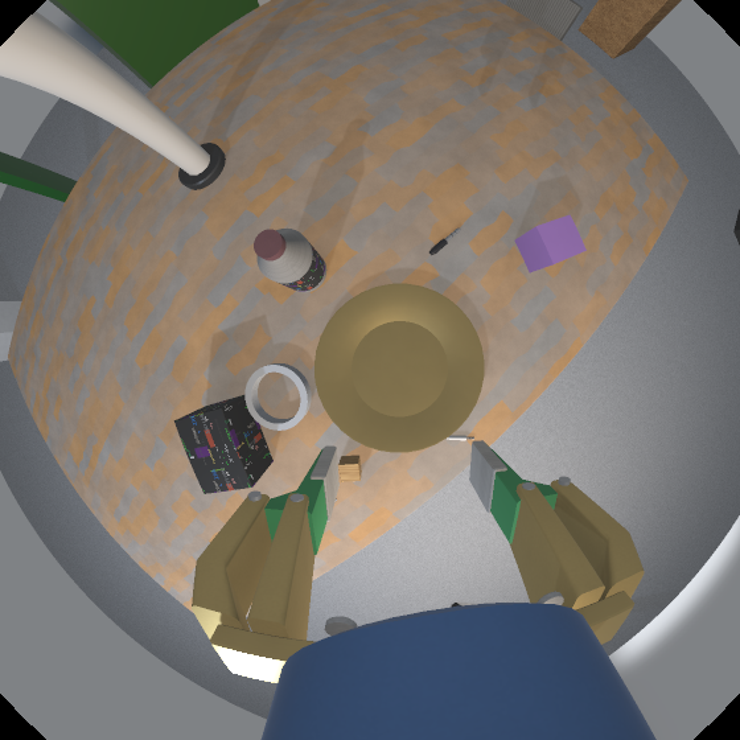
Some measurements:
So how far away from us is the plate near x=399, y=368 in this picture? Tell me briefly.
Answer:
Around 43.0 cm.
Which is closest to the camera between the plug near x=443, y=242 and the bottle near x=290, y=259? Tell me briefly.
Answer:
The bottle, by the look of it.
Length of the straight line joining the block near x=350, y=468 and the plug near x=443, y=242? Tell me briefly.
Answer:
Approximately 34.8 cm.
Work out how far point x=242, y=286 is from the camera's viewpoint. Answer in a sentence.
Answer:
It's 42.6 cm away.
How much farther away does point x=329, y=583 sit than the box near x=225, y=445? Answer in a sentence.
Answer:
Point x=329, y=583 sits 109.8 cm further back.
